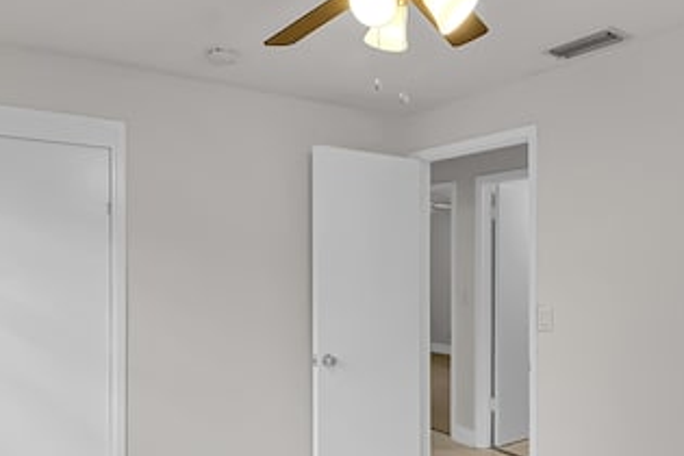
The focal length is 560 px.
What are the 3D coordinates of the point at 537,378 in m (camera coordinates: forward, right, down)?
(2.88, 0.92, 0.75)

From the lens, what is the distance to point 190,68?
2.60 metres

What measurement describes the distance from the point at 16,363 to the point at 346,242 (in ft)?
5.74

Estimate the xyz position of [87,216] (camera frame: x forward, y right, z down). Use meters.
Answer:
(2.34, -1.13, -0.05)

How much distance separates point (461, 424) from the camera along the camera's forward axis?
4.63 meters

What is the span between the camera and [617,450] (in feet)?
8.43

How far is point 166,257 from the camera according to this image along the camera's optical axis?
8.44 feet

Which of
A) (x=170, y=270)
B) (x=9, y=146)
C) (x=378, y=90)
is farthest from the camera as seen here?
(x=378, y=90)

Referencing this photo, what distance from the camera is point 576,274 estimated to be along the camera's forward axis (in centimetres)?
278

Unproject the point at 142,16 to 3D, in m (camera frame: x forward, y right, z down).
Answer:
(2.04, -0.75, -0.78)

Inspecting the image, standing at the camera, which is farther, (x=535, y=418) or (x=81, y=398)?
(x=535, y=418)

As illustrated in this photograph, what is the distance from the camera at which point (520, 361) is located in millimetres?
4718

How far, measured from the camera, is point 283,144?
3.06 m

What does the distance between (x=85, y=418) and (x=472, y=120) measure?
8.17 ft

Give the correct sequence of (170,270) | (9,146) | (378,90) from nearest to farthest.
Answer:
(9,146) → (170,270) → (378,90)

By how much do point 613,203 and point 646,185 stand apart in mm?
144

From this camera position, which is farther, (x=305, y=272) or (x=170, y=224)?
(x=305, y=272)

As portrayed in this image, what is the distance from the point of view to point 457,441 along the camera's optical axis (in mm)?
4632

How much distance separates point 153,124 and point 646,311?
90.4 inches

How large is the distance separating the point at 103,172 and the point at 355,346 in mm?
1614

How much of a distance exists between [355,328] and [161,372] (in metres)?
1.10

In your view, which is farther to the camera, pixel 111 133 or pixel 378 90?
pixel 378 90

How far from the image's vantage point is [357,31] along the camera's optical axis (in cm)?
231
